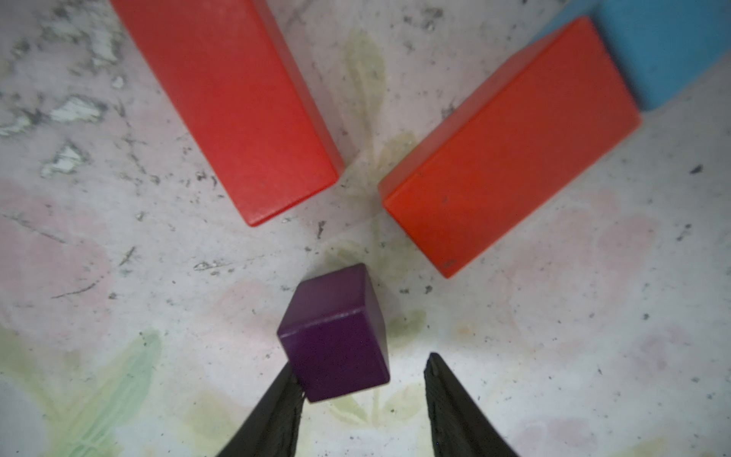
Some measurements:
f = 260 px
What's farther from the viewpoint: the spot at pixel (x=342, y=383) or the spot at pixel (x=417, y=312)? The spot at pixel (x=417, y=312)
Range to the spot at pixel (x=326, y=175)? Around 6.6cm
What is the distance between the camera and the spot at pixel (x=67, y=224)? Around 10.1cm
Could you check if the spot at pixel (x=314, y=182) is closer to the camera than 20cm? Yes
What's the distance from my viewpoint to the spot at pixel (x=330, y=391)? Around 8.7cm
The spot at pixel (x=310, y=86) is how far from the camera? Around 8.7cm
